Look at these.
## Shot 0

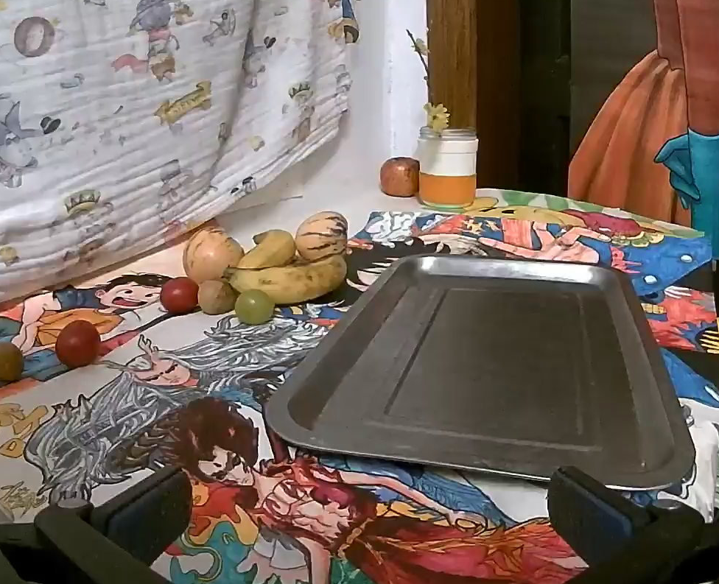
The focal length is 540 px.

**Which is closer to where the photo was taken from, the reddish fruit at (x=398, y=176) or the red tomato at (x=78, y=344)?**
The red tomato.

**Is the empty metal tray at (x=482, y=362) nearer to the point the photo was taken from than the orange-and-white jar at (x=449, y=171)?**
Yes.

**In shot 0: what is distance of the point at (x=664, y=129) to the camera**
Approximately 0.801 m.

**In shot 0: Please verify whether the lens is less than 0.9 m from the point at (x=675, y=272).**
Yes.

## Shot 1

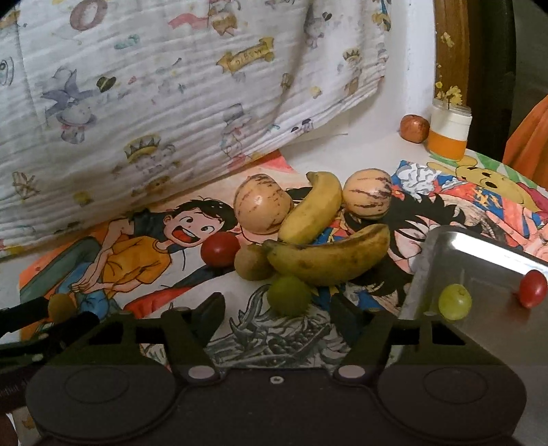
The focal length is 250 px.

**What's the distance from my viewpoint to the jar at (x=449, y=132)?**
Approximately 0.347 m.

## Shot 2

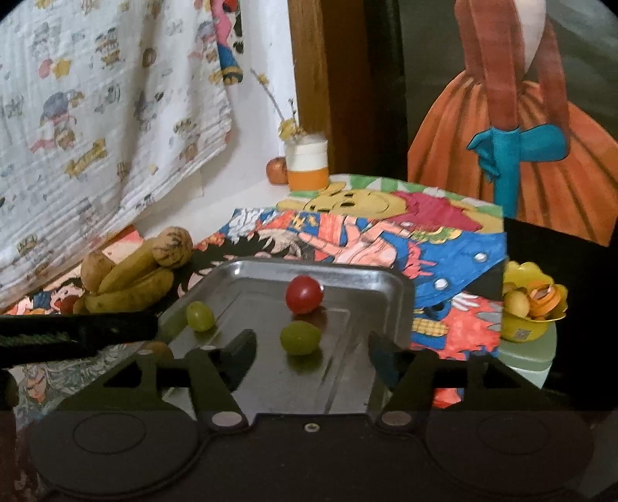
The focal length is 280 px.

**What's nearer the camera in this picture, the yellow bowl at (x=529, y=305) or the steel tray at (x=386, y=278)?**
The steel tray.

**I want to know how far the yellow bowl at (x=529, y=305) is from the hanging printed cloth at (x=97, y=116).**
Approximately 0.789 m.

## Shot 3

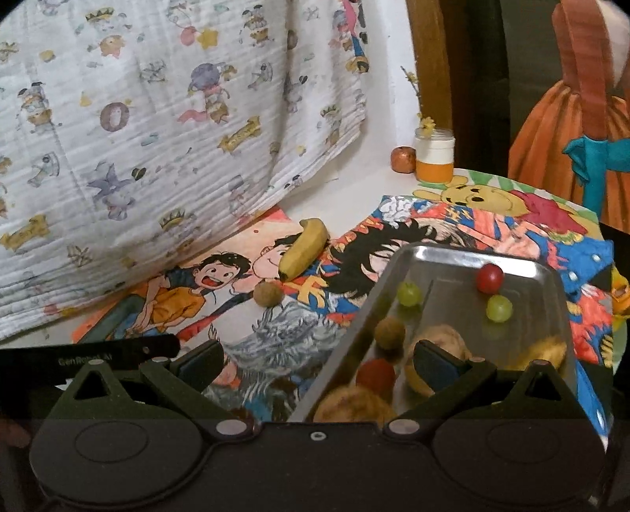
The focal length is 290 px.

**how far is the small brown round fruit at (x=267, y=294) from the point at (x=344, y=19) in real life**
Approximately 0.493 m.

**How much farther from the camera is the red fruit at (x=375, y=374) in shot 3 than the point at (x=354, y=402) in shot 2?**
0.034 m.

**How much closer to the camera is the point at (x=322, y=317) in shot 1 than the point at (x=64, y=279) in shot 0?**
0.278 m.

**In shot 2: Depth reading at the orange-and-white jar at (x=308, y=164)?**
Approximately 0.495 m.

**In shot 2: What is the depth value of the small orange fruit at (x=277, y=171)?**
Approximately 0.566 m.

